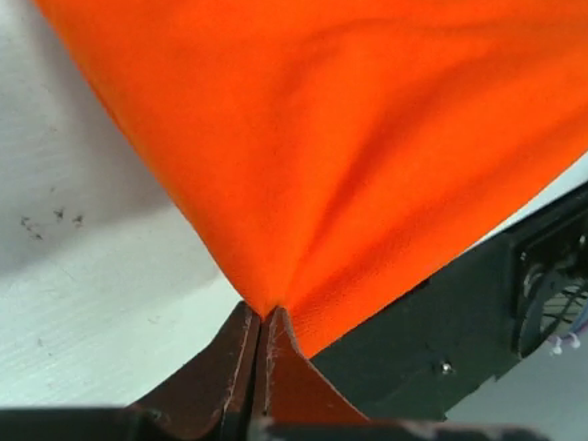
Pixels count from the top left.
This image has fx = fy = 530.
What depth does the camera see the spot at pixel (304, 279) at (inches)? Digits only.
6.3
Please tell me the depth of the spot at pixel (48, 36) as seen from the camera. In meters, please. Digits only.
0.174
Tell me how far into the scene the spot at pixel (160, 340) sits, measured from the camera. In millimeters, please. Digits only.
232
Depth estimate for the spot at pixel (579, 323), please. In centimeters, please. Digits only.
51.0
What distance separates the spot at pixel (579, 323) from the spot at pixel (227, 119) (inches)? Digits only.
18.6
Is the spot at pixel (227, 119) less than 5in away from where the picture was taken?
No.
